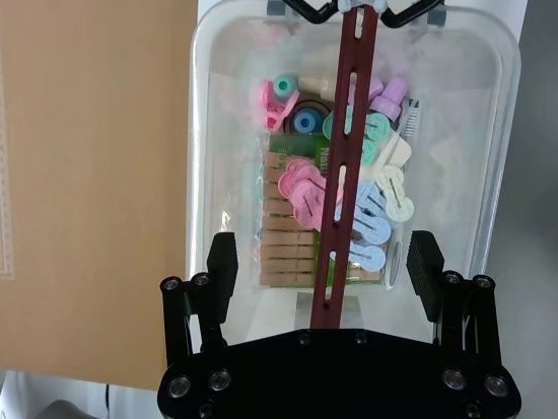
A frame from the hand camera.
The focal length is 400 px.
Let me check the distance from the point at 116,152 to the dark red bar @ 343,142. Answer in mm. They're about 336 millimeters apart.
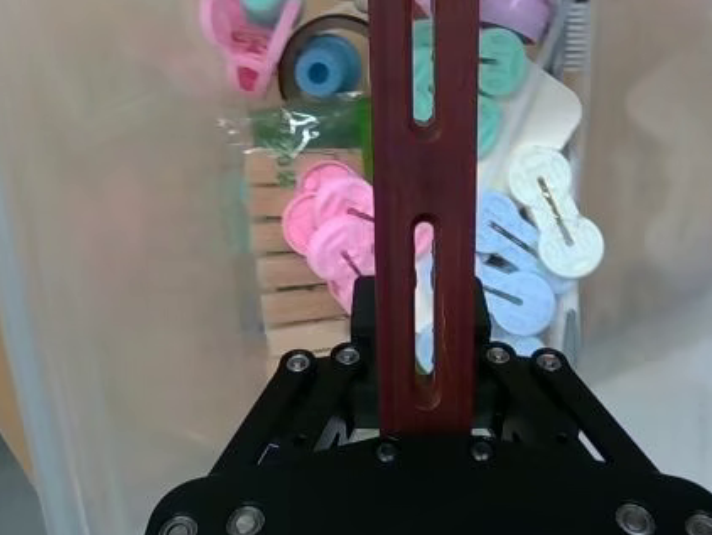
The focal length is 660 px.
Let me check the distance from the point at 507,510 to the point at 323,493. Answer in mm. They're about 31 millimeters apart.
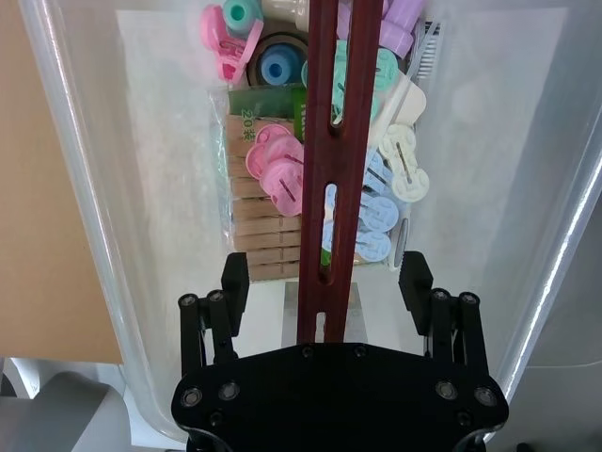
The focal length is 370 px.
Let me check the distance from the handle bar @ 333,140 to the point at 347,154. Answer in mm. They're about 7 millimeters apart.
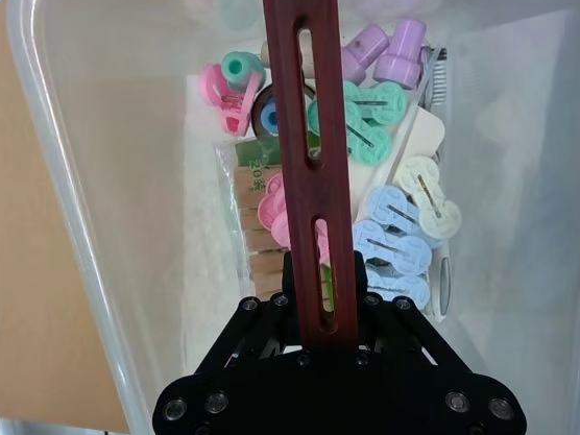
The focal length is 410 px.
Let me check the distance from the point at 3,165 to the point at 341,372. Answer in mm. They're about 459 millimeters apart.
